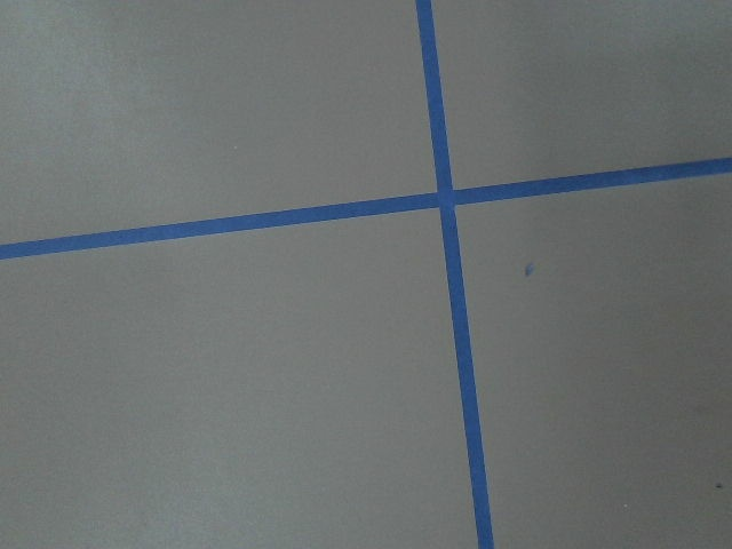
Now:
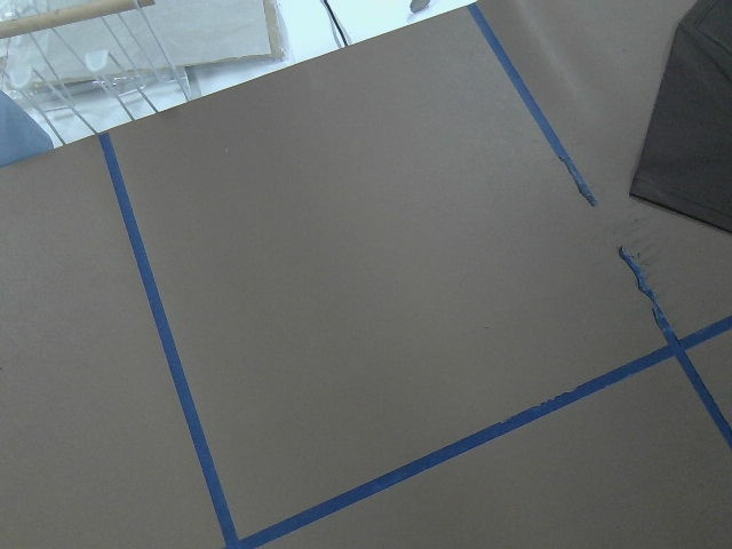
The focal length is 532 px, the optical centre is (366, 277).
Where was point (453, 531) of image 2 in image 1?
[701, 255]
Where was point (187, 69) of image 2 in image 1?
out of view
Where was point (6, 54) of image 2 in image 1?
out of view
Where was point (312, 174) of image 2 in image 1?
out of view
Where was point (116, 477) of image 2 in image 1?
[322, 84]
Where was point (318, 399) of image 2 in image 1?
[583, 61]
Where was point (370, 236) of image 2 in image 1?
out of view
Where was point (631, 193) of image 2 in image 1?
out of view
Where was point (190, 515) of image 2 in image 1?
[399, 149]
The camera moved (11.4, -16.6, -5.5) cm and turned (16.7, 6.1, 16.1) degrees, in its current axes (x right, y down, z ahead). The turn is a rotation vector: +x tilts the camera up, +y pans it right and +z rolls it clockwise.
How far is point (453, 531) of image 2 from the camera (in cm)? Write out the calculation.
Same point in image 1: (701, 255)
Lens distortion: small
Corrected for the turn = (701, 255) rotated by (-16.7, -6.1, -16.1) degrees = (632, 326)
Parallax in y = 326 - 531 = -205 px
Pixels from centre = 326 - 277 = 49 px
Depth = (focal length * move down - pixels from centre * move ahead) / parallax = (532 * (-16.6) - 49 * (-5.5)) / (-205) = (-8831.2 - (-269.5)) / (-205) = -8561.7 / (-205) = 41.8 cm
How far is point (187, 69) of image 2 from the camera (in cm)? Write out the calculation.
Same point in image 1: out of view, so can't triangulate
Estimated depth ~ 65.9 cm
